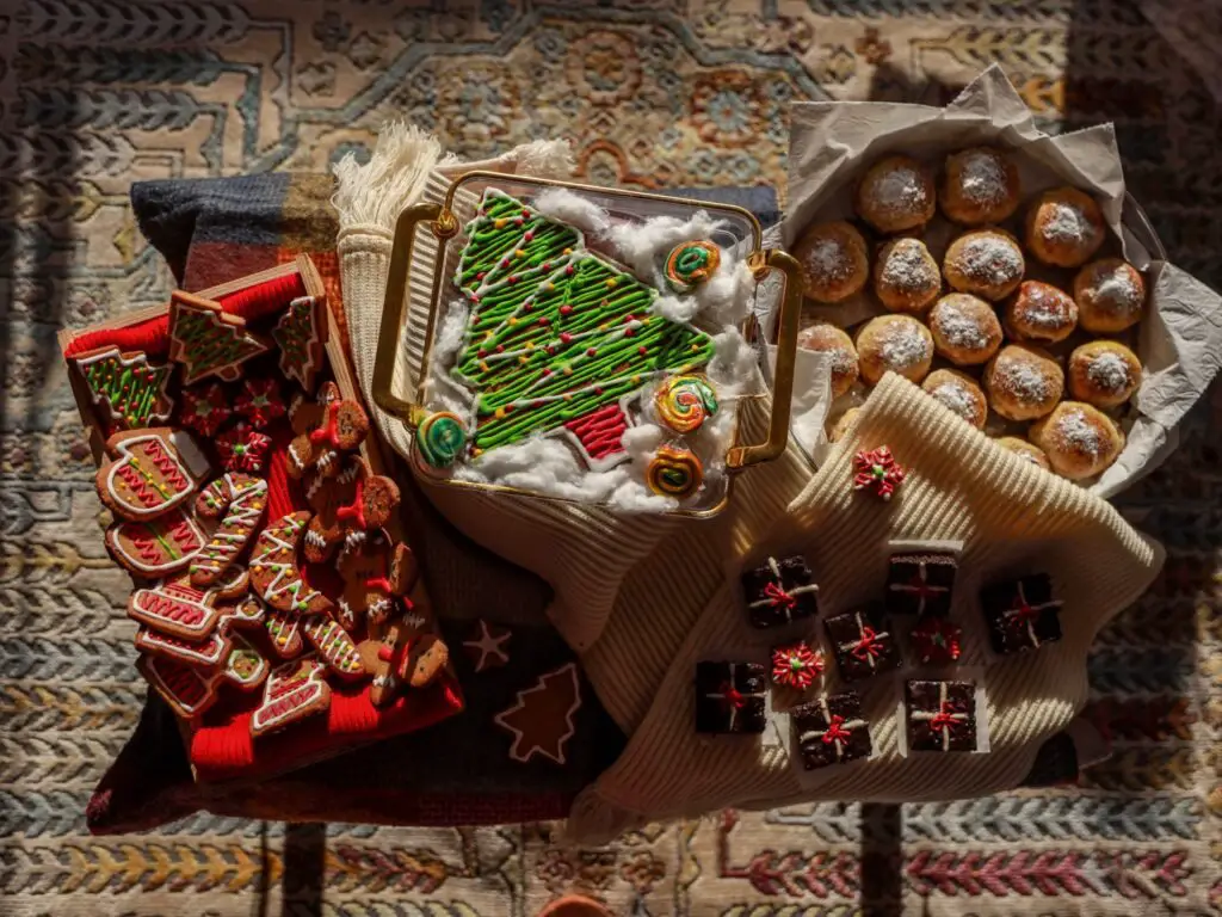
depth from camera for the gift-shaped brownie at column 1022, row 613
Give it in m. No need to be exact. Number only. 1.03
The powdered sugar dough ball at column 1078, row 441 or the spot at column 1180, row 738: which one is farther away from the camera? spot at column 1180, row 738
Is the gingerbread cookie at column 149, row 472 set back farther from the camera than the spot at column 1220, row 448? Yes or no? No.
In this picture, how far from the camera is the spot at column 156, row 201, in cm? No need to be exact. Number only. 111
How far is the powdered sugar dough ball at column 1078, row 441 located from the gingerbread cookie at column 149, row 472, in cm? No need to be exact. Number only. 61
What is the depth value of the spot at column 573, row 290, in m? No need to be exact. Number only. 0.92
